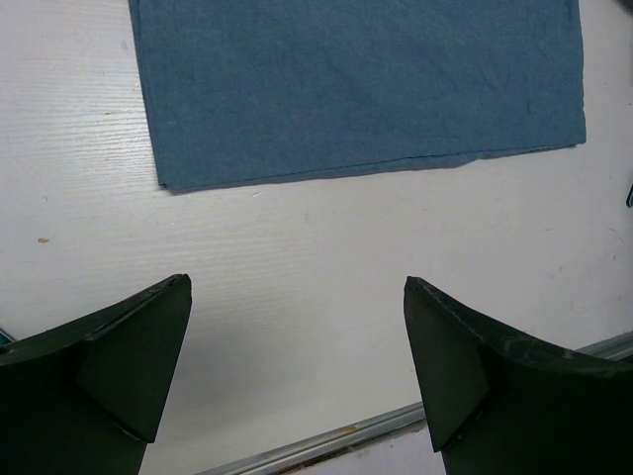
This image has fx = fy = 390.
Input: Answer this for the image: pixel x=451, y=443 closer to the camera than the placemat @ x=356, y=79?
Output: Yep.
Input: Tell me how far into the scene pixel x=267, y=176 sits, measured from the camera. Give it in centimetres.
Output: Its depth is about 32.3 cm.
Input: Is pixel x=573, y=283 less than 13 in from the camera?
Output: Nope.
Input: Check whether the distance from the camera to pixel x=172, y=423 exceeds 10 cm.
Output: Yep.
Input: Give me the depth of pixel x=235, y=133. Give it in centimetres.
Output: The camera is 31.1 cm from pixel x=235, y=133.
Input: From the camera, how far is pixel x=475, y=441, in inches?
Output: It's 3.3 in away.
